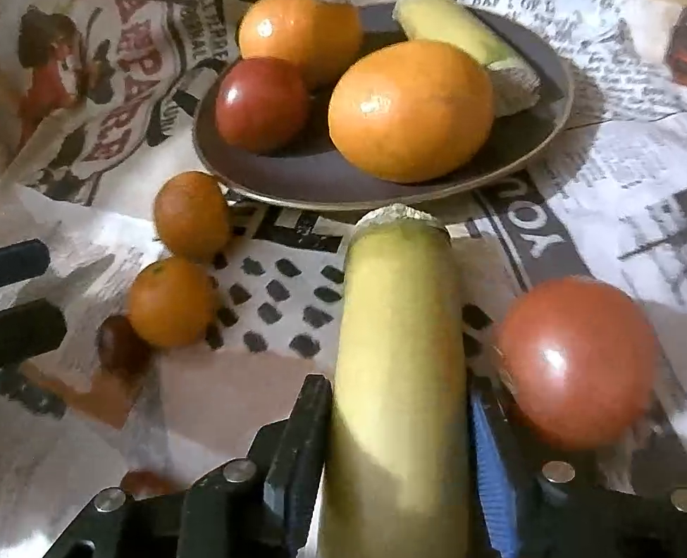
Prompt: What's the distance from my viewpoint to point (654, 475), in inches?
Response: 3.7

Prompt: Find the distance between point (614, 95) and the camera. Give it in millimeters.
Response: 202

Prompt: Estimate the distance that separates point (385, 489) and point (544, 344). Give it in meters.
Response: 0.051

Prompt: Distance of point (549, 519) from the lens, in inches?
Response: 2.5

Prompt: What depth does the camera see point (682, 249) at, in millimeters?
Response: 135

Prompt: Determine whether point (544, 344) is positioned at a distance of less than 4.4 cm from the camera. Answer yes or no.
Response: No

